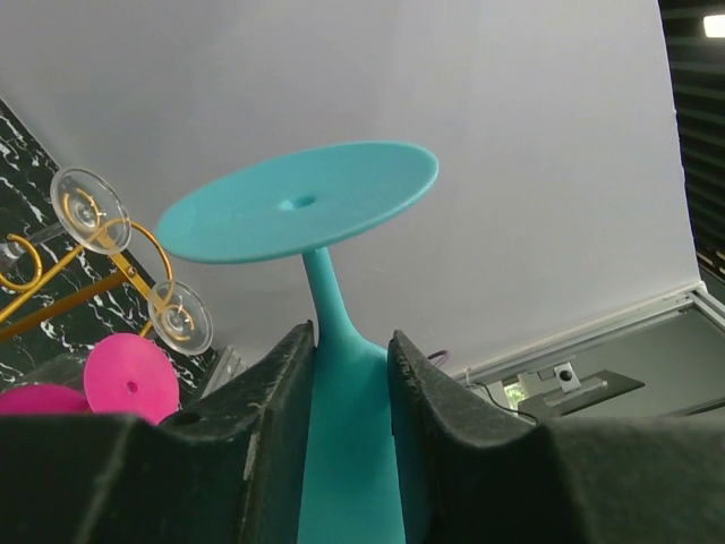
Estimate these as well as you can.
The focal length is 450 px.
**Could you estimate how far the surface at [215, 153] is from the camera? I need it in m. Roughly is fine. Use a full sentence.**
In this image, the depth of the surface at [215, 153] is roughly 0.78m.

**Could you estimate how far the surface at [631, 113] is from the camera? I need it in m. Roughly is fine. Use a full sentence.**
The z-distance from the camera to the surface at [631, 113] is 0.68m.

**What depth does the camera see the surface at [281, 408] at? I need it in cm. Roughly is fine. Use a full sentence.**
Relative to the camera, the surface at [281, 408] sits at a depth of 8cm.

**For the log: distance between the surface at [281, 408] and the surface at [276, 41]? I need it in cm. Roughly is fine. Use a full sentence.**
The direct distance between the surface at [281, 408] and the surface at [276, 41] works out to 72cm.

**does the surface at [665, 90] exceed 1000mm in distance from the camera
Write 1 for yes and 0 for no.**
0

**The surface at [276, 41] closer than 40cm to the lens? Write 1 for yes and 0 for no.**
0

